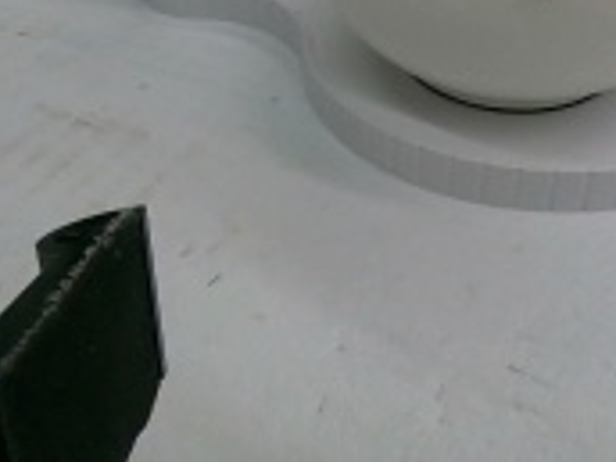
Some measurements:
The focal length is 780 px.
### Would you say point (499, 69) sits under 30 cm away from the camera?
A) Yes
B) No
A

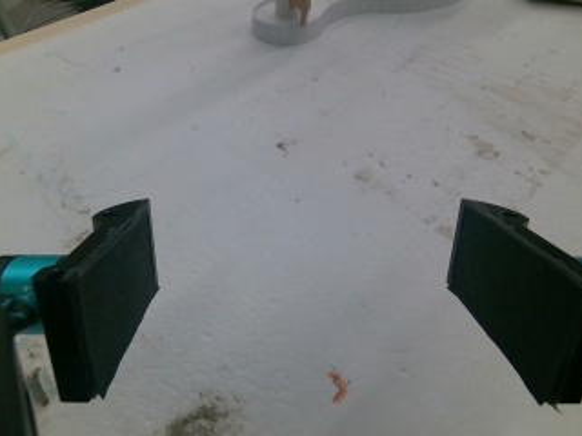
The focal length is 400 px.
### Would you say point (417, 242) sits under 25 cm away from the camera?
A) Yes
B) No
A

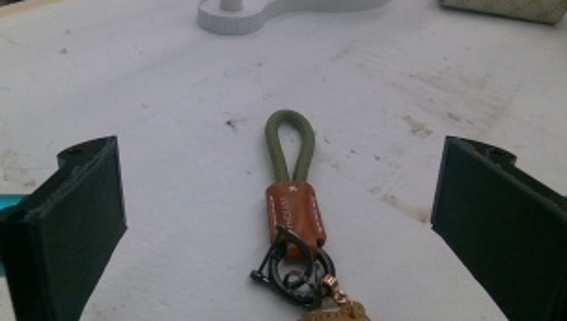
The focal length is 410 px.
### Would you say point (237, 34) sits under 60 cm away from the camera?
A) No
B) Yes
B

